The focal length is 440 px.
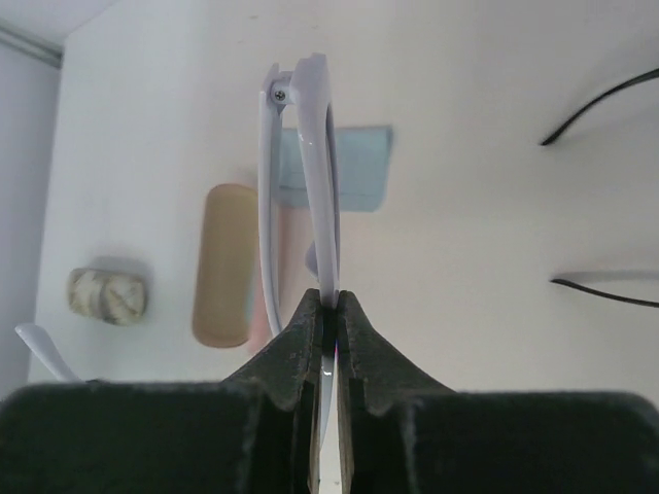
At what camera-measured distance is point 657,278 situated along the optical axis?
0.261 meters

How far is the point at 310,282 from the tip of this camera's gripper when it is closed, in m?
0.261

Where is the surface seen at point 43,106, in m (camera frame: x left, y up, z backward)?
(0.526, 0.259, -0.816)

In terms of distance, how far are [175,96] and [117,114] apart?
0.439 feet

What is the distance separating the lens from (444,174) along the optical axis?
1.146ft

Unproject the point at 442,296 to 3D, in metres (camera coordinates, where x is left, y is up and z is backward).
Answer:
(-0.086, -0.038, -0.337)

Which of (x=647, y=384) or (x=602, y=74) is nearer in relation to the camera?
(x=647, y=384)

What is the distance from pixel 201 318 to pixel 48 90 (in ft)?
2.212

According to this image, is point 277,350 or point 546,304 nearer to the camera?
point 277,350

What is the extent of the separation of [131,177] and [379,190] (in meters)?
0.390

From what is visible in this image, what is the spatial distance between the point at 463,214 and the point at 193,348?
1.069 feet

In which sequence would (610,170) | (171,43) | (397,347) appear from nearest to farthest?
(610,170) → (397,347) → (171,43)

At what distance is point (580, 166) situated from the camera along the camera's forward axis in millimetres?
294

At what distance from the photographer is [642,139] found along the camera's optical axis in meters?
0.275

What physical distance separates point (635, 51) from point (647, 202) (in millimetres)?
101

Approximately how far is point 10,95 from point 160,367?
601 millimetres

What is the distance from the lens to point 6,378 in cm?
73.4

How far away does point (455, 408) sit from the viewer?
33 mm

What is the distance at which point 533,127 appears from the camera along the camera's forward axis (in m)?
0.315

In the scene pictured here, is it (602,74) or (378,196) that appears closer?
(602,74)

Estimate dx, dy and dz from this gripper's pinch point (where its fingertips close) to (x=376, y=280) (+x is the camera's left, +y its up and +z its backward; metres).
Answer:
(-0.039, -0.011, -0.222)

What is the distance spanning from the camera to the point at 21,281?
30.08 inches

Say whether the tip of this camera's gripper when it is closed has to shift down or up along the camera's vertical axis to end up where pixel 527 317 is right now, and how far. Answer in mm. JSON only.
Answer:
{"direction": "down", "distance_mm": 31}

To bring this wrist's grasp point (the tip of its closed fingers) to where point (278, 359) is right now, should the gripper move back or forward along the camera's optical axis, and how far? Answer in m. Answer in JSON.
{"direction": "back", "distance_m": 0.062}

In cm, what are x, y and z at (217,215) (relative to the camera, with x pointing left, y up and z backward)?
(10.8, 3.0, -43.1)

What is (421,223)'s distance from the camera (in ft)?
1.163

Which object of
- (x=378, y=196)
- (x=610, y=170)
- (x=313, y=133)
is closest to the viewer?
(x=313, y=133)
